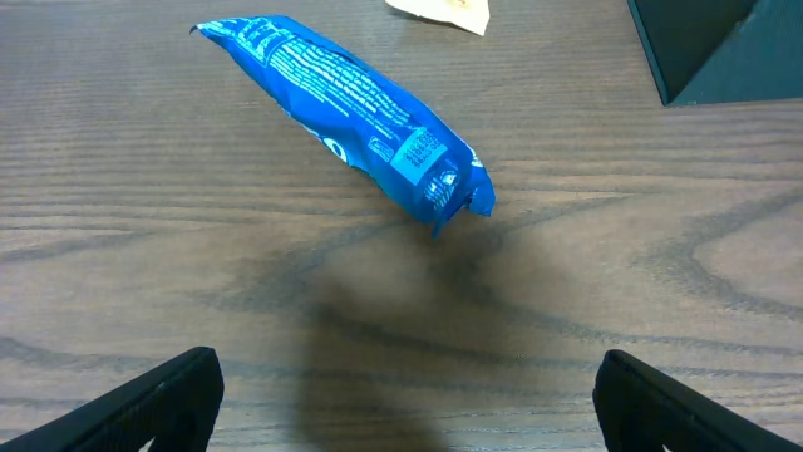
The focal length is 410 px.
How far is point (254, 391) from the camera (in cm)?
18.6
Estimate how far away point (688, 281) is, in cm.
19.8
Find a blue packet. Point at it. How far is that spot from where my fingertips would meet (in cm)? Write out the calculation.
Where the fingertips would meet: at (400, 370), depth ≈ 9.5 cm
Blue packet: at (378, 127), depth ≈ 18.9 cm
Ahead = object depth - fingertip depth = 18.9 - 9.5 = 9.4 cm
Right of the fingertips ≈ -1.1 cm
Down from the fingertips ≈ -8.0 cm
Total distance = √(ahead² + right² + down²) = √(9.4² + (-1.1)² + (-8.0)²) = 12.4 cm
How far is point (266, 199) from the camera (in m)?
0.222
